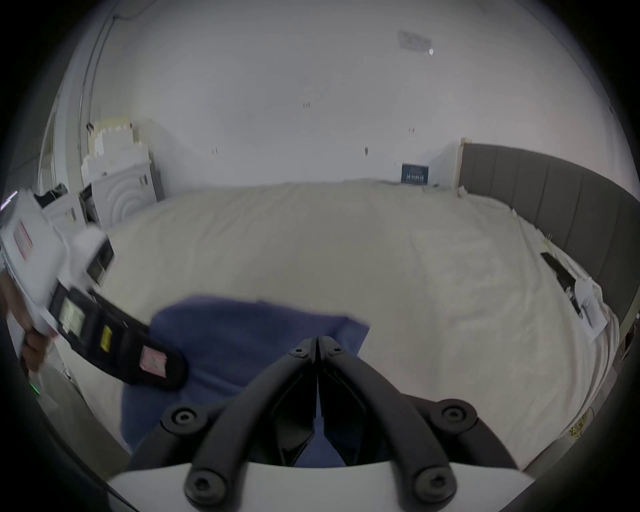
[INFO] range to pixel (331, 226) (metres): 0.43
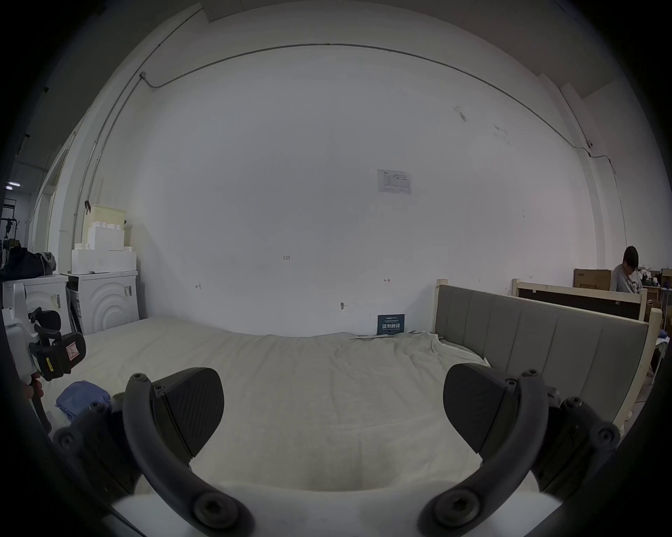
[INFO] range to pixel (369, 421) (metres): 0.43
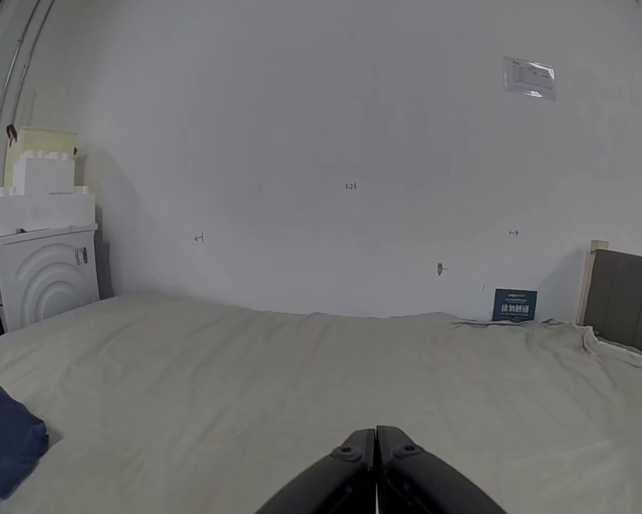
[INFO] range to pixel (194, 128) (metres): 1.26
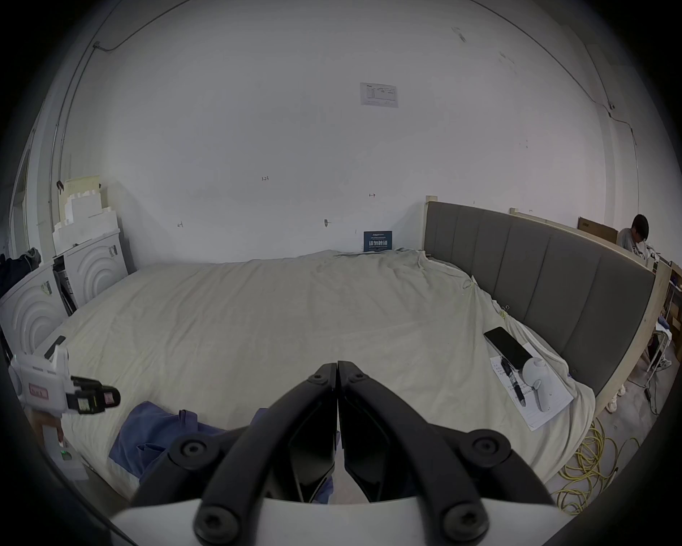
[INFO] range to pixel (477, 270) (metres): 0.66
